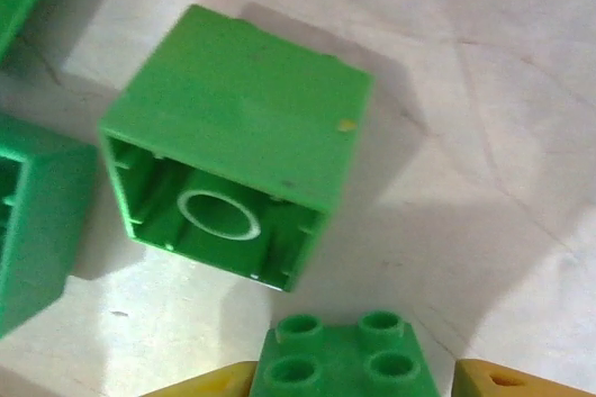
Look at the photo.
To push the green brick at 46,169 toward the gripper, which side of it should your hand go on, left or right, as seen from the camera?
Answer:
left
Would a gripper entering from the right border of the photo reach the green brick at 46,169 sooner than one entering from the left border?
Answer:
no
